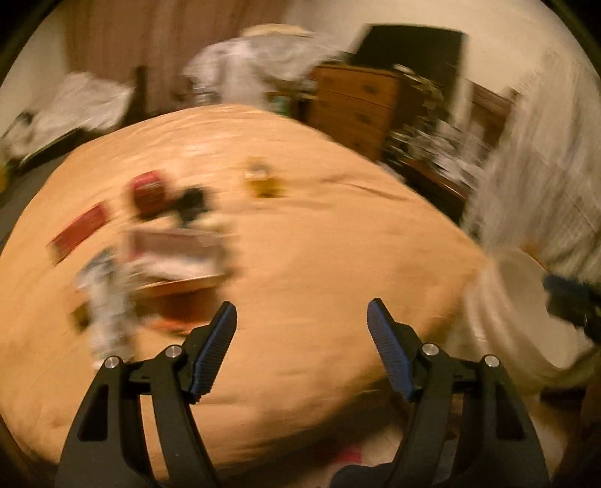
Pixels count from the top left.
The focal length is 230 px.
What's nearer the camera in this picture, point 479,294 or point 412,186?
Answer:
point 479,294
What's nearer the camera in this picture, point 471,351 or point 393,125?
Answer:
point 471,351
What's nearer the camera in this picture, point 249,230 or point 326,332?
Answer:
point 326,332
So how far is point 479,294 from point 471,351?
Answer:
0.075 metres
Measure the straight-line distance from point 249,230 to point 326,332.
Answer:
0.163 metres
